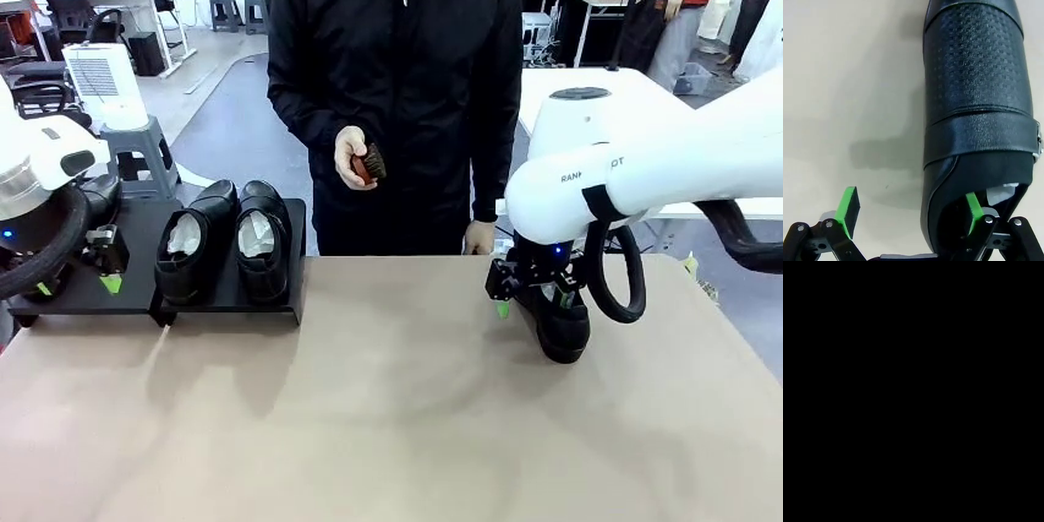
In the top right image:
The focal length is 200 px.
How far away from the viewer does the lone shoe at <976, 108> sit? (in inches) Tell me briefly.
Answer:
About 4.2 in from the camera.
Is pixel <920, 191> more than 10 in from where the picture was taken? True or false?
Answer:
false
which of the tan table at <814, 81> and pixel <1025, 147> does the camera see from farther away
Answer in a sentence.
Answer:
The farther one is the tan table at <814, 81>.
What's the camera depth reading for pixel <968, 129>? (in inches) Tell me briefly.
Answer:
Depth: 4.1 in.
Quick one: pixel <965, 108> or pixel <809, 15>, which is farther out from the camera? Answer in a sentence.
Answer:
It would be pixel <809, 15>.
